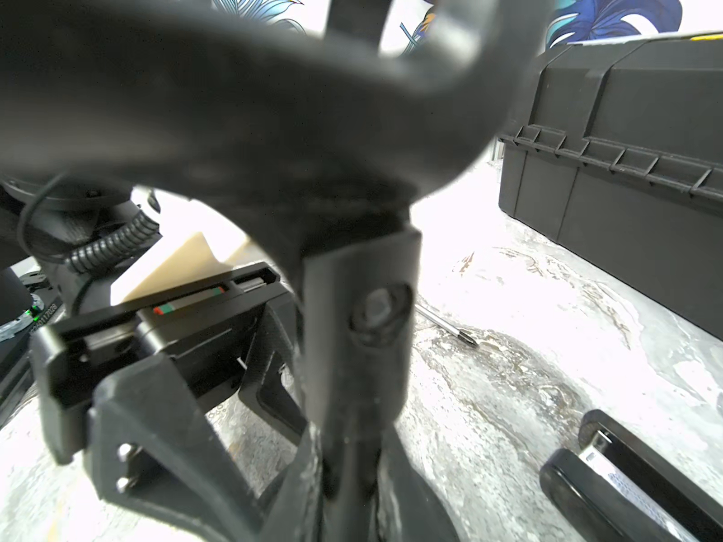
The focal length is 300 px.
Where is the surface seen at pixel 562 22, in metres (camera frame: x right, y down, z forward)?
(0.345, -0.399, 0.525)

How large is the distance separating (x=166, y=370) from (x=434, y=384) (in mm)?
180

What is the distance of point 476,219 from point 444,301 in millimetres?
183

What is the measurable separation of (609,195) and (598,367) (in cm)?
15.3

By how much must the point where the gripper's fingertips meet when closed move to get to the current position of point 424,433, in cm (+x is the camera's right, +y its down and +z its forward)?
(4.3, 4.9, 10.2)

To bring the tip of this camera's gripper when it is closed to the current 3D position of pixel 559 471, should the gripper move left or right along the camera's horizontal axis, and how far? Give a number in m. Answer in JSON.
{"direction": "right", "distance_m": 0.100}

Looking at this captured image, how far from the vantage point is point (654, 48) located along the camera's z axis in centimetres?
25.1

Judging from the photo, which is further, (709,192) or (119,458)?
(709,192)

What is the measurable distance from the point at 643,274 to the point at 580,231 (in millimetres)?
67

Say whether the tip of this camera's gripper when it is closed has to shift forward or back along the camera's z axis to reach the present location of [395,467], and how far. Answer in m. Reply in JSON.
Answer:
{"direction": "back", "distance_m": 0.033}

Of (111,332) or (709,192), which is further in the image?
(709,192)

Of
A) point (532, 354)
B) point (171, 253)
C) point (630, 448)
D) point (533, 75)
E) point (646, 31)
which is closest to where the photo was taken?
point (171, 253)

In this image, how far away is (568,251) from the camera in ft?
1.155

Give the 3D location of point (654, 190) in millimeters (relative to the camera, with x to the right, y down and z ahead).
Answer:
(236, -61, 251)

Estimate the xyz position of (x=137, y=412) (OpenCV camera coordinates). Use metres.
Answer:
(-0.064, 0.038, 0.085)

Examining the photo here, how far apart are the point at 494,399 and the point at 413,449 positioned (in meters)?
0.067

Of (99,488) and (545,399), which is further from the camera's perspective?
(545,399)

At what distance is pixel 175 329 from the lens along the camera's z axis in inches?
4.40

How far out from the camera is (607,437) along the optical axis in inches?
6.58

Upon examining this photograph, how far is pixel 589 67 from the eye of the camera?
285 mm

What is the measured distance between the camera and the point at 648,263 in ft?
0.902

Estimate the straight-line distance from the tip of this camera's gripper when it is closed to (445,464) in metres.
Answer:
0.117

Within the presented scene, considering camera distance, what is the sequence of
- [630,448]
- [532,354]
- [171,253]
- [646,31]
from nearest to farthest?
[171,253]
[630,448]
[532,354]
[646,31]

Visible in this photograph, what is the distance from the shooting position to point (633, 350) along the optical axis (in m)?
0.242

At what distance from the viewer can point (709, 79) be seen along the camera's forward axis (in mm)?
214

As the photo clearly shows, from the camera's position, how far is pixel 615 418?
20.2 cm

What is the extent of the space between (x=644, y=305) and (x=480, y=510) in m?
0.240
